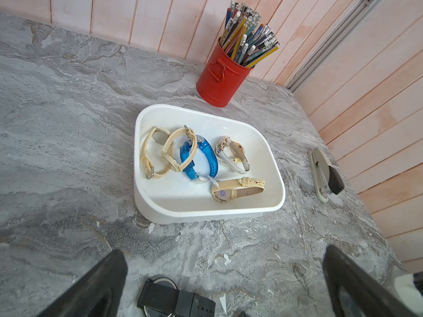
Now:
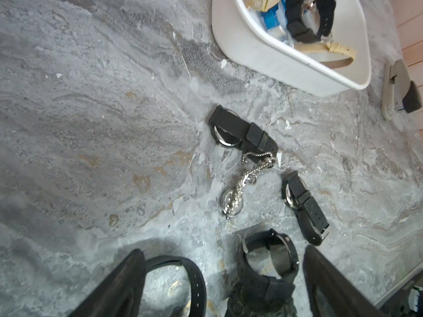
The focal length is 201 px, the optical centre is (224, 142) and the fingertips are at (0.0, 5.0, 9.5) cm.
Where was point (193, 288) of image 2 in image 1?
out of view
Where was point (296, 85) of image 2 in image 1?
[226, 218]
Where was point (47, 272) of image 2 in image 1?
out of view
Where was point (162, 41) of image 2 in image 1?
[85, 236]
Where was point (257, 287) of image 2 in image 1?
out of view
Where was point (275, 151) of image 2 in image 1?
[212, 308]
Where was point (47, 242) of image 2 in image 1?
out of view
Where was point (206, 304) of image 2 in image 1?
out of view
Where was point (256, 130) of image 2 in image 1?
[186, 296]
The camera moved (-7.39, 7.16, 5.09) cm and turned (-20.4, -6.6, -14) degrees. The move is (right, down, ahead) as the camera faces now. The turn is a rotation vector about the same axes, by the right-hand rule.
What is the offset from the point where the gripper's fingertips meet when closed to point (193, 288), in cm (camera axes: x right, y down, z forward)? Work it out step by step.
In image 1: out of view, so can't triangulate
Depth ≈ 17.6 cm
Right of the camera ≈ -2.7 cm
Down from the camera ≈ 12.0 cm
Offset = (right, down, depth) - fingertips = (-2.7, 12.0, 17.6) - (0.0, 5.0, 9.5) = (-2.7, 7.0, 8.1) cm
If I closed now, would that point be between the fingertips? no
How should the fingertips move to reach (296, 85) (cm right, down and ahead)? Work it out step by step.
In image 1: (226, 218)
Lens distortion: small, but non-square pixels can throw off triangulation
Depth ≈ 27.7 cm
Right of the camera ≈ 10.0 cm
Down from the camera ≈ -7.3 cm
Offset = (right, down, depth) - fingertips = (10.0, -7.3, 27.7) - (0.0, 5.0, 9.5) = (10.0, -12.3, 18.2) cm
If I closed now, would that point be between the fingertips? no
